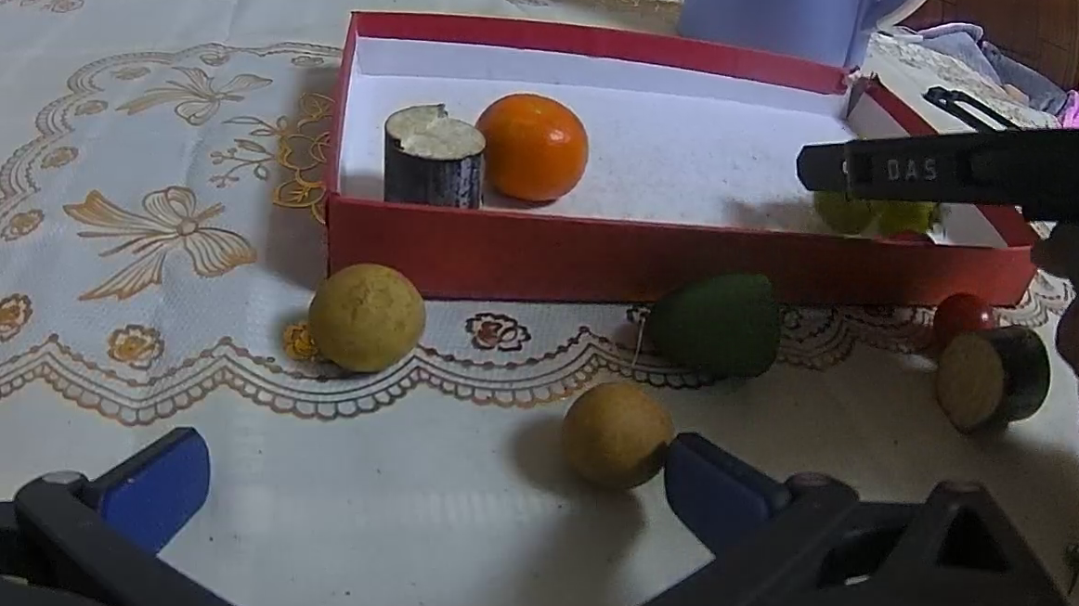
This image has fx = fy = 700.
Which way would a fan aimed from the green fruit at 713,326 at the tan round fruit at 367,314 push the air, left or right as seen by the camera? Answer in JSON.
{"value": "left"}

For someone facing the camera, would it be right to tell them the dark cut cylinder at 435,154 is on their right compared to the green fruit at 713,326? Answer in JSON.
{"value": "yes"}

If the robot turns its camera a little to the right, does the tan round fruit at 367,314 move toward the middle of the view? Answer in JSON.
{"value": "no"}

